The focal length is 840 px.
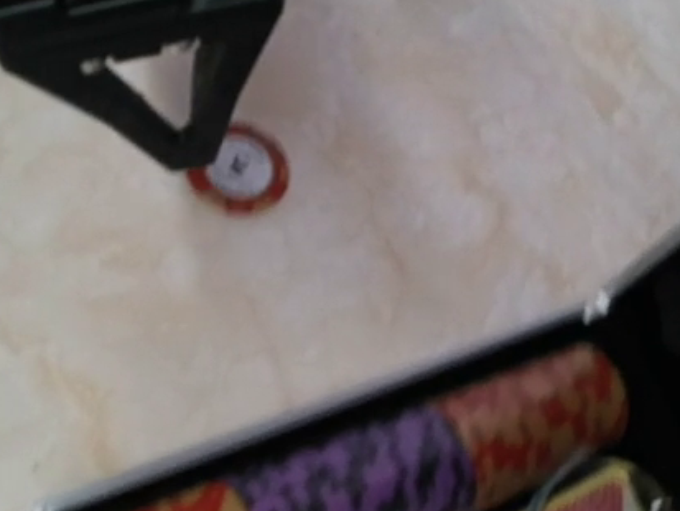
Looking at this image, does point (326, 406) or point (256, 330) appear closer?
point (326, 406)

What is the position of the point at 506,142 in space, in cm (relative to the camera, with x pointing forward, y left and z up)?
(37.2, -7.5, 5.1)

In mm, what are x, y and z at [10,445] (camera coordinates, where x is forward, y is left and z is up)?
(239, 99, -57)

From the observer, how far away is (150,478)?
0.22 meters

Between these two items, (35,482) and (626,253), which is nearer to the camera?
(35,482)

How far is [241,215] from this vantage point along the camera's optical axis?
306 millimetres

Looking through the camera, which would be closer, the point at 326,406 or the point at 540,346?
the point at 326,406

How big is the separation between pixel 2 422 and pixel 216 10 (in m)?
0.14

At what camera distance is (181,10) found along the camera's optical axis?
0.588 feet

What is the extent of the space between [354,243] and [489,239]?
0.200ft

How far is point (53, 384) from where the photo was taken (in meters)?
0.25

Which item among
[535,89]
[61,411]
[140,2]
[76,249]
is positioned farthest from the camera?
[535,89]

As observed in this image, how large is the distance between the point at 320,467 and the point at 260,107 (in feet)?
0.52

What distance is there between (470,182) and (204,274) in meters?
0.13

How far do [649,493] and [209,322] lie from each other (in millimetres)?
161

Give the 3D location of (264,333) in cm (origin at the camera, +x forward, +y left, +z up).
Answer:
(28.7, 2.6, -2.7)

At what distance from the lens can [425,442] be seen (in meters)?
0.24

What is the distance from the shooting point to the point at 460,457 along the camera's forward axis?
24.0 cm

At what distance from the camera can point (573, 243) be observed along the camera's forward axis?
358 millimetres

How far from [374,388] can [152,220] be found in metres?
0.10

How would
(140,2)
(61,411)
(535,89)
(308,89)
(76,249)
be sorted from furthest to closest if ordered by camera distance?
(535,89), (308,89), (76,249), (61,411), (140,2)

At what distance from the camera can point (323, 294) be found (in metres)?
0.30

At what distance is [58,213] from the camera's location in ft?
0.92
